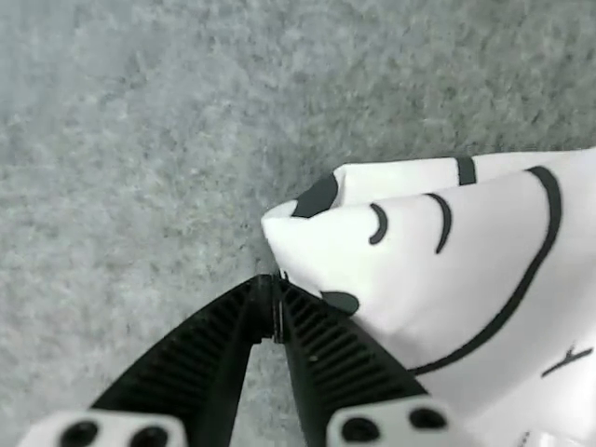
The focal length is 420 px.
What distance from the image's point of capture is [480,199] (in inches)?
4.21

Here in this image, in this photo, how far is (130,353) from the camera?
12.8cm

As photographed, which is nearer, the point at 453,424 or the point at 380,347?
the point at 453,424

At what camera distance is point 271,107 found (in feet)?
0.353

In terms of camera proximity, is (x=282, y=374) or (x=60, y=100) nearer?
(x=60, y=100)

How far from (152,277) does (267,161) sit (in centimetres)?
4.7

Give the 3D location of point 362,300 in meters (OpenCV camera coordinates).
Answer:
(0.020, 0.021, 0.112)

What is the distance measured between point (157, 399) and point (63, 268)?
2.23 inches

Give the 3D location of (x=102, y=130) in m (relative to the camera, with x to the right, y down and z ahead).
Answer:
(-0.047, -0.023, 0.109)

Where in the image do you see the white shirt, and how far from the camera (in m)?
(447, 280), 0.111 m

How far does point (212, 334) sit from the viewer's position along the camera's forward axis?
0.330ft

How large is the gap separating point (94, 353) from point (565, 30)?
15.4 cm

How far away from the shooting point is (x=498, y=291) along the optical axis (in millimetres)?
111

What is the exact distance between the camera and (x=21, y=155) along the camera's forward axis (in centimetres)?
11.0

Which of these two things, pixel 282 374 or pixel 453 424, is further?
pixel 282 374

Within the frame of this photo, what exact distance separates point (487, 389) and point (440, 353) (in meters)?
0.017

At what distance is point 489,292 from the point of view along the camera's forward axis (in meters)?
0.111

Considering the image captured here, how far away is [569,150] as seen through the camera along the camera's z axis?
0.112 m
